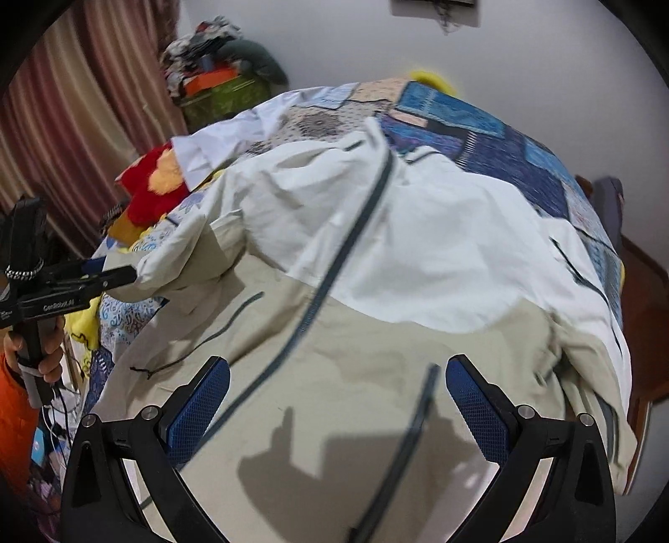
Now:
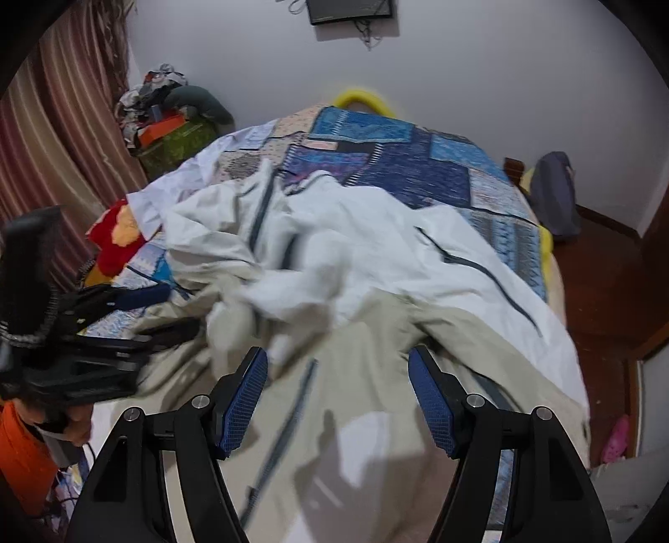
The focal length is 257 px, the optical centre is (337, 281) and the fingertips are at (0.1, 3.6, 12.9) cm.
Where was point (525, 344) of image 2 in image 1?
[620, 377]
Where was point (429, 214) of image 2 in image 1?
[555, 226]
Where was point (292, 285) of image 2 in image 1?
[425, 271]
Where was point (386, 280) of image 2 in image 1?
[536, 291]
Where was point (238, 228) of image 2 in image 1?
[346, 190]
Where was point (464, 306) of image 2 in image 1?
[598, 334]
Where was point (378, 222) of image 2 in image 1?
[522, 222]
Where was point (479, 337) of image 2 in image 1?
[609, 367]
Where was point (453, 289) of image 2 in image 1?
[591, 314]
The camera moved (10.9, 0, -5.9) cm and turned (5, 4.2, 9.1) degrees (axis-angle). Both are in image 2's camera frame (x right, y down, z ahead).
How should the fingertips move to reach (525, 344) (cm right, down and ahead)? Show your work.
Match in image 1: (620, 377)
Lens distortion: too large to triangulate
Depth by eye ~ 18.5 cm
Right of the camera ~ 17.4 cm
Down from the camera ~ 5.8 cm
From the fingertips = (right, down, depth) - fingertips = (17.4, 5.8, 18.5) - (0.1, 3.6, 12.9) = (17.3, 2.2, 5.6) cm
Between the fingers? no
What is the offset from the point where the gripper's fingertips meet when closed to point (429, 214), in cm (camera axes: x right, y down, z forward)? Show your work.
Match in image 1: (555, 226)
Lens distortion: too large to triangulate
Depth by eye ~ 29.2 cm
Right of the camera ~ 11.2 cm
Down from the camera ~ -8.1 cm
From the fingertips = (right, down, depth) - fingertips = (11.2, -8.1, 29.2) - (0.1, 3.6, 12.9) = (11.1, -11.7, 16.3) cm
Between the fingers? no
